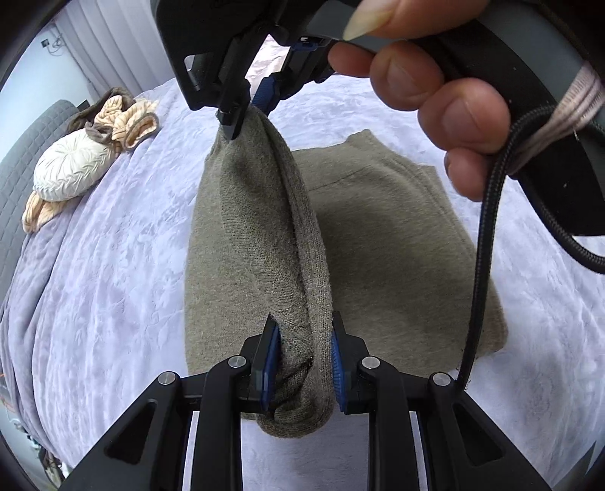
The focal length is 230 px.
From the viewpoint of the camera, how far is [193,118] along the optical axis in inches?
16.40

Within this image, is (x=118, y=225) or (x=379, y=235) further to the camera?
(x=118, y=225)

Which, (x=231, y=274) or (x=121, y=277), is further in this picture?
(x=121, y=277)

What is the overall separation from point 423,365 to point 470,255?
3.87 inches

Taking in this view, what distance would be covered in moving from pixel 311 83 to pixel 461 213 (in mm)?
353

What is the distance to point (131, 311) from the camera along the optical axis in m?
0.236

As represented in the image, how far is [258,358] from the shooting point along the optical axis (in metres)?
0.079

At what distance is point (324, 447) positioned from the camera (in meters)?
0.127

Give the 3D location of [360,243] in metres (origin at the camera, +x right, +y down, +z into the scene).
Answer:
(0.046, -0.012, 0.190)

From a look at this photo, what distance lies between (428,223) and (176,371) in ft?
0.901

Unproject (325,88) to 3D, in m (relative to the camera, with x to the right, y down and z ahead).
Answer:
(0.036, -0.294, 0.327)

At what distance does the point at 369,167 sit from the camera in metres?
0.222

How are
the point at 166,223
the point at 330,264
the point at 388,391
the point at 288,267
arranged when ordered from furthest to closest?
the point at 166,223 > the point at 330,264 > the point at 288,267 > the point at 388,391

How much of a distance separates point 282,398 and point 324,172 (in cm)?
21.1

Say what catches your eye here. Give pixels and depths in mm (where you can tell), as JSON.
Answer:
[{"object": "lilac bedspread", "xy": [114, 272], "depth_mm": 272}, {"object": "black cable", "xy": [484, 246]}, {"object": "olive knit sweater", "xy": [382, 242], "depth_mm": 186}]

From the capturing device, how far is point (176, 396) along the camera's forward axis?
0.057 meters

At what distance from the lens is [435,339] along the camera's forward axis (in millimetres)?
143

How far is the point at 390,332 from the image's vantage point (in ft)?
0.506
